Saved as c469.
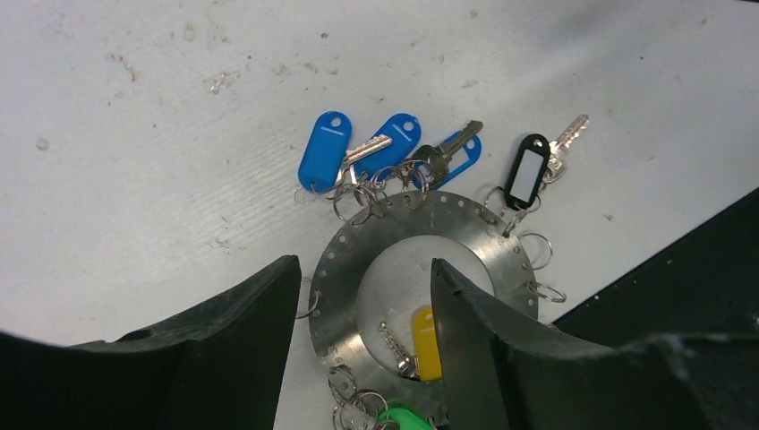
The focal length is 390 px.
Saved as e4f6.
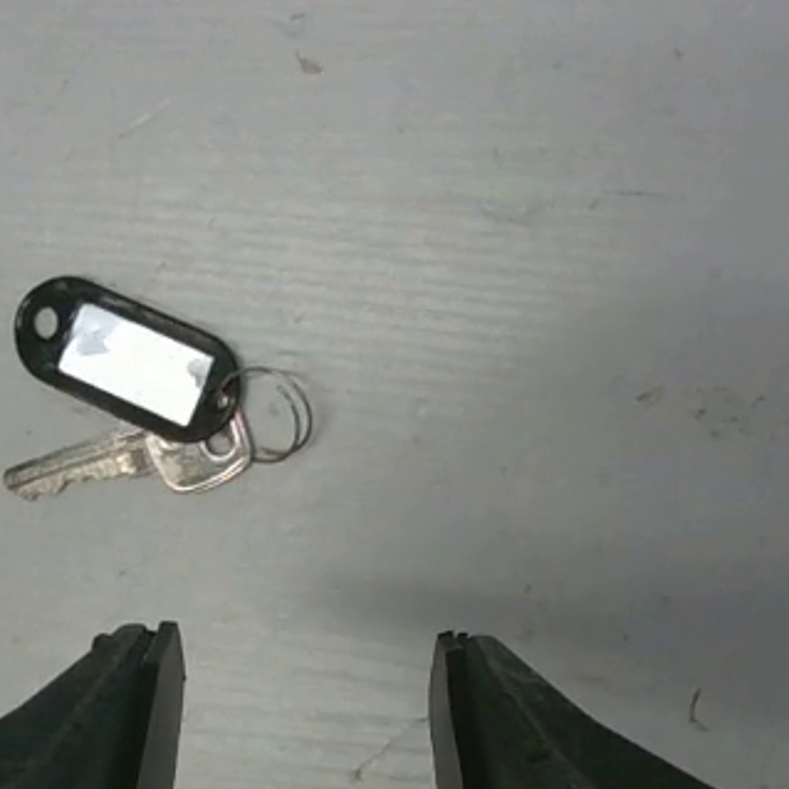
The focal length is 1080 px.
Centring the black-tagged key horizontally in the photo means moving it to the right.
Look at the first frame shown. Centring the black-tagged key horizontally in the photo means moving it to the left.
